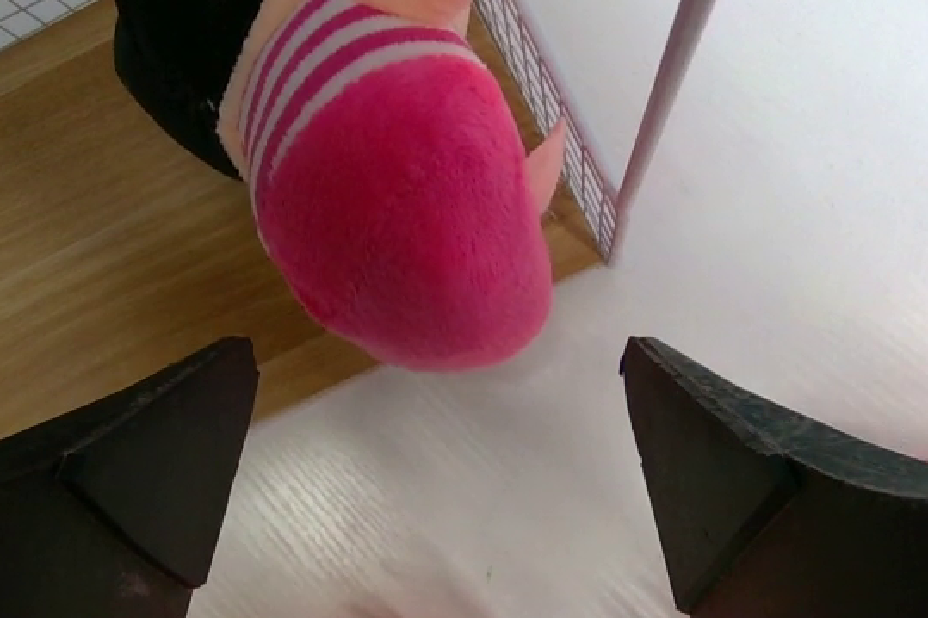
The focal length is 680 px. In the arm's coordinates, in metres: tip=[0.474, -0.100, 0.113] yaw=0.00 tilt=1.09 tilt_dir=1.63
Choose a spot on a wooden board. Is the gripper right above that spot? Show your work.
Wooden board: at (83, 255)
Spot straight below the gripper: (438, 351)
Gap right in the image: about -0.150 m
Gap up in the image: about 0.046 m
Image right, in the arm's axes = (cos(yaw), sin(yaw)) = (cos(0.00), sin(0.00)) = (1.000, 0.000)
Image up, in the arm's axes = (-sin(yaw), cos(yaw)) = (0.000, 1.000)
Move = gap right * image right + gap up * image up = -0.150 * (1.000, 0.000) + 0.046 * (0.000, 1.000) = (-0.150, 0.046) m
Target = tip + move = (0.474, -0.100) + (-0.150, 0.046) = (0.324, -0.054) m
Distance to move = sqrt((-0.150)^2 + 0.046^2) = 0.157 m
Lined up (within 0.02 m)? 0.157 >= 0.02, so no
